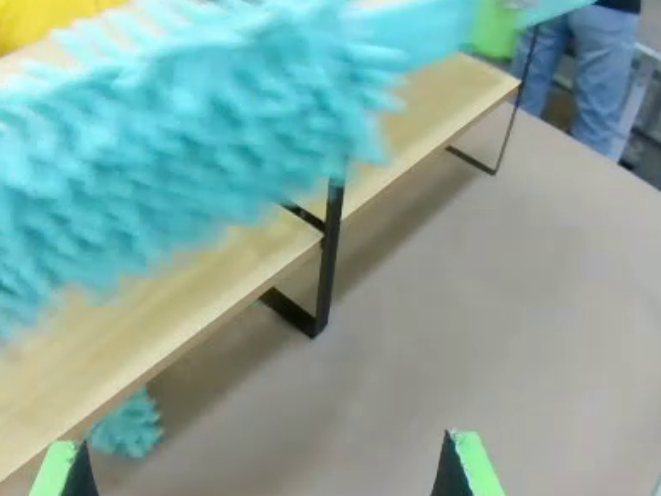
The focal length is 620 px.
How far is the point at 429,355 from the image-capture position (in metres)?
0.75

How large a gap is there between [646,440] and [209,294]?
1.850 feet

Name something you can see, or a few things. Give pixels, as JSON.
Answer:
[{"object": "duster", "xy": [101, 163]}]

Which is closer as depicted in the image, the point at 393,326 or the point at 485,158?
the point at 393,326

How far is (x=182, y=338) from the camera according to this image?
50.7cm

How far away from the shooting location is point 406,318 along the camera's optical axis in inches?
31.06

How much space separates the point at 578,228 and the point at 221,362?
0.65m

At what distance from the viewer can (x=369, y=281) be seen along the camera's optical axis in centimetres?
82.9

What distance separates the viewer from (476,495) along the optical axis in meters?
0.12

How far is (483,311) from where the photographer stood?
2.678ft

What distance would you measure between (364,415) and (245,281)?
0.716ft

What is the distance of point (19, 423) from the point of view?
42.1 cm

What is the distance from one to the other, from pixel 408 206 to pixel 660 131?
1.77m

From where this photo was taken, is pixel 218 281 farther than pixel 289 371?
No

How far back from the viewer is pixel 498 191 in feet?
3.41

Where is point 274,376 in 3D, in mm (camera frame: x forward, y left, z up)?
(690, 62, -146)

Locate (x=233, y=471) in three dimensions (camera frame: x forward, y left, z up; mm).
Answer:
(590, 95, -226)

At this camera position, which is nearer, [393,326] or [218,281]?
[218,281]
